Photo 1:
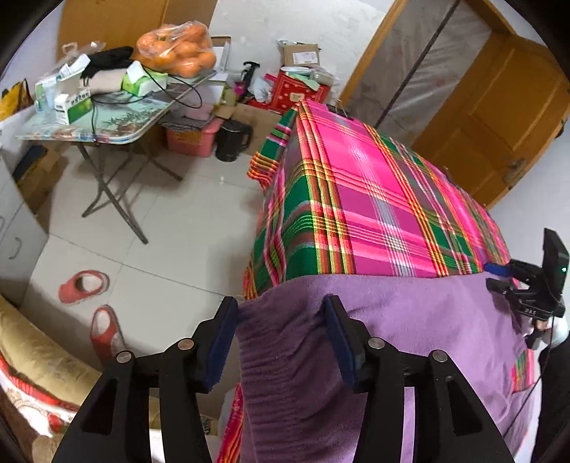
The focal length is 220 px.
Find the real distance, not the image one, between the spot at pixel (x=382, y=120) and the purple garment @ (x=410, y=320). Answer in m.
approx. 1.881 metres
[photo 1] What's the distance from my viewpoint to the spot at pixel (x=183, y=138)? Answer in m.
approx. 1.014 metres
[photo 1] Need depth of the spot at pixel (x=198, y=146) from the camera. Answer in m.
approx. 1.073 metres
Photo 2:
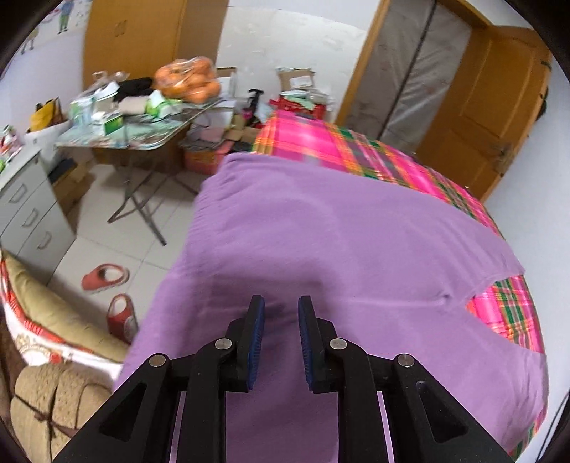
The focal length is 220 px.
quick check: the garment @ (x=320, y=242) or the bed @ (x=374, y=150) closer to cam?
the garment
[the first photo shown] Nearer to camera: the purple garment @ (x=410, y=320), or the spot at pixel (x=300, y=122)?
the purple garment @ (x=410, y=320)
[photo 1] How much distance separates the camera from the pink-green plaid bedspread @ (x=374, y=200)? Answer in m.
approx. 0.209 metres
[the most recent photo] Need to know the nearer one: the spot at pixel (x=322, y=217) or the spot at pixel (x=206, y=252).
the spot at pixel (x=206, y=252)
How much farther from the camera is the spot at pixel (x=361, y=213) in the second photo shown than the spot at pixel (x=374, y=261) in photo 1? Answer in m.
0.069 metres
